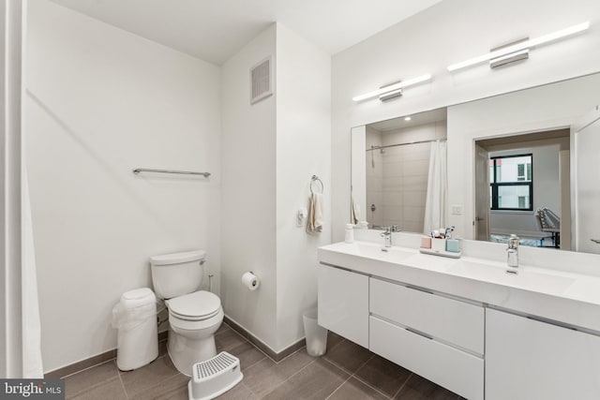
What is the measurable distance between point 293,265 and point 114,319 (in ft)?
4.59

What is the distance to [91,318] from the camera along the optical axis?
1.90 metres

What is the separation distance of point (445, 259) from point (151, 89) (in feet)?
8.71

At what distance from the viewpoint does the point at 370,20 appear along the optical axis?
1.94 m

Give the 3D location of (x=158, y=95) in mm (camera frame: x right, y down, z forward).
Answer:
(-1240, -923, 2238)

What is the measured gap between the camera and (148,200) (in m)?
2.19

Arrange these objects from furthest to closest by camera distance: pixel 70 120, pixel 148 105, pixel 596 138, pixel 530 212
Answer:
pixel 148 105
pixel 70 120
pixel 530 212
pixel 596 138

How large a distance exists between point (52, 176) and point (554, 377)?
9.82 ft

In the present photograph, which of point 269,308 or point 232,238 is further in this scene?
point 232,238

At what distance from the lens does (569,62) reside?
4.47 feet

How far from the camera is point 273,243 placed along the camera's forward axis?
6.54 ft

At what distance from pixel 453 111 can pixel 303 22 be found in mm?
1296

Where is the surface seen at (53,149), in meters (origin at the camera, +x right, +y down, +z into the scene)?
(-1.71, -0.35, 1.77)

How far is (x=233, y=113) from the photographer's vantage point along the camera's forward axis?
243 centimetres

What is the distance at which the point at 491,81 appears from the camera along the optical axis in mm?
1591

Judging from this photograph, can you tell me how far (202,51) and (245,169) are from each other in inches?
46.6

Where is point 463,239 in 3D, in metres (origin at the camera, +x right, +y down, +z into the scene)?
(1.10, 0.26, 1.71)

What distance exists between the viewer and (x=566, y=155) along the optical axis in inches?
54.9

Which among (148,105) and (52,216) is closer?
(52,216)

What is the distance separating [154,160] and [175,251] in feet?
2.73

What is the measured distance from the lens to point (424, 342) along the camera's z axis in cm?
142

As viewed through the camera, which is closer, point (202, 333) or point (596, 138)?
point (596, 138)

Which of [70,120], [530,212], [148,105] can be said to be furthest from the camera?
[148,105]
